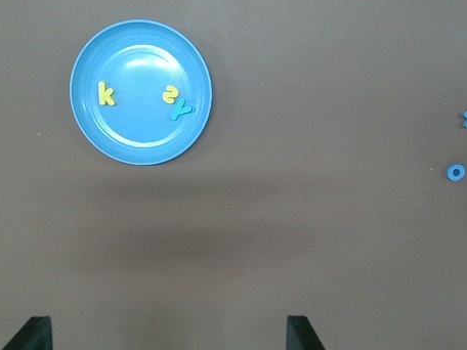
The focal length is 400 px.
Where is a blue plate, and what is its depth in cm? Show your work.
Location: (141, 95)
Opposite edges: (141, 20), (141, 164)
Span in pixels = 164 - 20 = 144 px
Physical span ~ 19.7 cm
Distance = focal length * physical span / span in pixels = 400 * 19.7 / 144 = 54.7 cm
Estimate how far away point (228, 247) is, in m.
0.620
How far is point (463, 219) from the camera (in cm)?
60.3
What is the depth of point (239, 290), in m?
0.636
